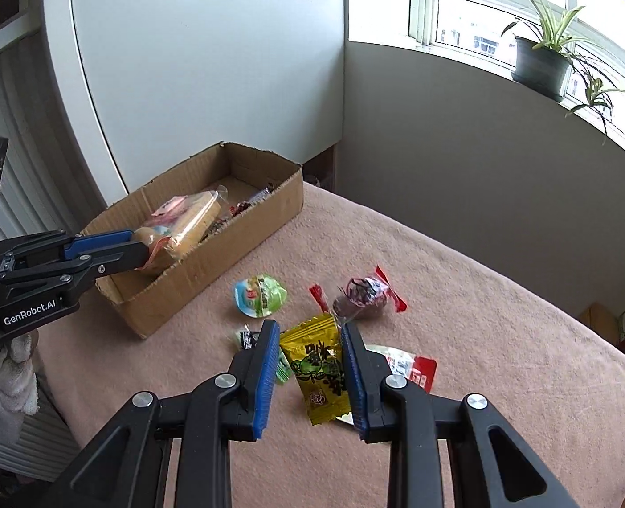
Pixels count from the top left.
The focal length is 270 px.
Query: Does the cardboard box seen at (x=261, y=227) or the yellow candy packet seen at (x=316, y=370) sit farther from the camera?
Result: cardboard box
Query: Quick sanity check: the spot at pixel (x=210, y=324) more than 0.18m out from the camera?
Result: Yes
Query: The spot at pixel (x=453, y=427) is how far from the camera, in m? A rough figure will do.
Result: 0.06
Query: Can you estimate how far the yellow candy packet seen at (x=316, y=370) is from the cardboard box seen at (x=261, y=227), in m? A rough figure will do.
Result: 0.21
